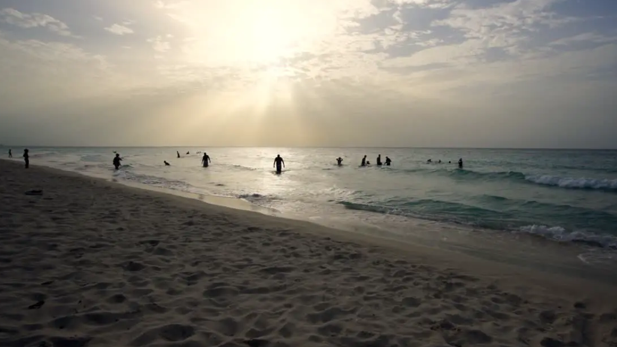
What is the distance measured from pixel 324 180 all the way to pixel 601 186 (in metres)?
21.9

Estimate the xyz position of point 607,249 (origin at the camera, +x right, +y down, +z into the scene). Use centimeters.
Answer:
(875, 223, 921)

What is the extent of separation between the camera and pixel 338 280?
596 centimetres

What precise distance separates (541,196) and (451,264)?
55.5 ft

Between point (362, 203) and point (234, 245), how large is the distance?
33.3 ft

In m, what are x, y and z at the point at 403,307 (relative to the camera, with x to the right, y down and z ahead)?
(1.44, 2.02, 4.93)

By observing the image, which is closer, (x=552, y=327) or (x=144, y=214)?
(x=552, y=327)

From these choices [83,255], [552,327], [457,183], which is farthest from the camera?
[457,183]

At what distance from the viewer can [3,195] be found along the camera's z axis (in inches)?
462

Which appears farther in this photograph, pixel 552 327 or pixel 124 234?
pixel 124 234

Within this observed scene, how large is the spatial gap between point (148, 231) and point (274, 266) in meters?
3.88

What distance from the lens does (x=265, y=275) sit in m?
5.98

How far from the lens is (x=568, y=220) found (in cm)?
1299

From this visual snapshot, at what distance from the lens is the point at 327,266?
265 inches

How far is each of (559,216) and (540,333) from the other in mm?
12328

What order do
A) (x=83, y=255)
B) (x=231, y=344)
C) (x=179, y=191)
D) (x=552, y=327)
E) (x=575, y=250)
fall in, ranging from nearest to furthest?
(x=231, y=344) < (x=552, y=327) < (x=83, y=255) < (x=575, y=250) < (x=179, y=191)

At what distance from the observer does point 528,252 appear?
29.1 ft

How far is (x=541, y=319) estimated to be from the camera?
4814 mm

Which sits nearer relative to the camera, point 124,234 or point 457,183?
point 124,234

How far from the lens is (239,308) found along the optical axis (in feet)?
15.3

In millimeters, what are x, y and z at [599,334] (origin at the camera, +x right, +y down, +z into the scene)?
(4095, 2271, 4454)

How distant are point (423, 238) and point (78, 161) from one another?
55652mm

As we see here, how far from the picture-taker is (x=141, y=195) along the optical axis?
15.2 meters
